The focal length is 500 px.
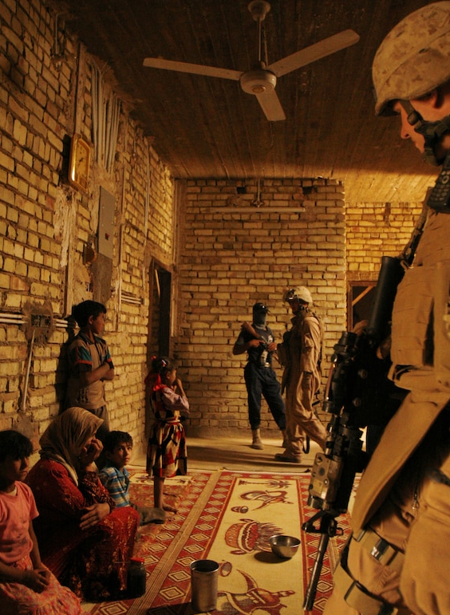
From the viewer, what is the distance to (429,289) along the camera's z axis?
4.13 ft

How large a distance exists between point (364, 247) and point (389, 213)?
2.54ft

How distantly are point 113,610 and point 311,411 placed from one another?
11.4 feet

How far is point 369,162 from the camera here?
22.9 feet

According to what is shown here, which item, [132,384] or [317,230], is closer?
[132,384]

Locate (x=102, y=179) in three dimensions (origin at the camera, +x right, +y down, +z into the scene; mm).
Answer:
(-1181, -1238, 4847)

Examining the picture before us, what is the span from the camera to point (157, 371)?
4150mm

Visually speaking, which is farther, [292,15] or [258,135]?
[258,135]

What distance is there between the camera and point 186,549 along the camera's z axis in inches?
125

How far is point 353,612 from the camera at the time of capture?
133 cm

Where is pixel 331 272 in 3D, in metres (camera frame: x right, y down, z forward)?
(1.60, -0.53, 7.52)

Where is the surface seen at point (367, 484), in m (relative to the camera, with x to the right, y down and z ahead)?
(0.38, 0.47, 1.31)

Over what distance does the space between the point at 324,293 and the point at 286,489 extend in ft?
11.9

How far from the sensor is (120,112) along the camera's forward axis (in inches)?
213

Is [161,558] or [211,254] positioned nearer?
[161,558]

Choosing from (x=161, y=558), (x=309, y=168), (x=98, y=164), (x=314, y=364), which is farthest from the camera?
(x=309, y=168)

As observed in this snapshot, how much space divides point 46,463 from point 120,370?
2833 millimetres

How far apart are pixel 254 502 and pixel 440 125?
11.6 ft

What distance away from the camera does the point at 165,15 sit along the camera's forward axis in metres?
3.91

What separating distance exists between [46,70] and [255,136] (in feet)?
9.58

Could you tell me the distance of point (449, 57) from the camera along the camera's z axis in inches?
51.9

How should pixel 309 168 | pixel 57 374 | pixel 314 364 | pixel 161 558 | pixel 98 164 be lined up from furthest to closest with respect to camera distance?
pixel 309 168 → pixel 314 364 → pixel 98 164 → pixel 57 374 → pixel 161 558

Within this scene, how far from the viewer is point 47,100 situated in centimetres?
382
